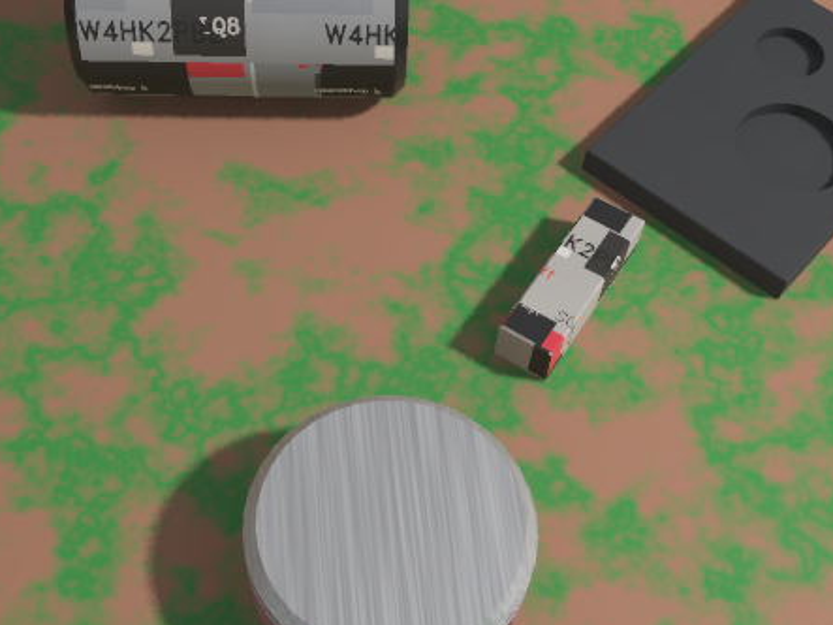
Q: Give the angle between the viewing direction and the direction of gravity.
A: 33°.
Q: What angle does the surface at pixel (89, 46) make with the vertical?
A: 17°.
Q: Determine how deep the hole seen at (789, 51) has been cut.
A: 0.5 cm.
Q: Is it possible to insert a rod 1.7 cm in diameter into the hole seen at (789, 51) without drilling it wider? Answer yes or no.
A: Yes.
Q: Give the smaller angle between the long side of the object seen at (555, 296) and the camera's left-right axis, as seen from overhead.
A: 57°.
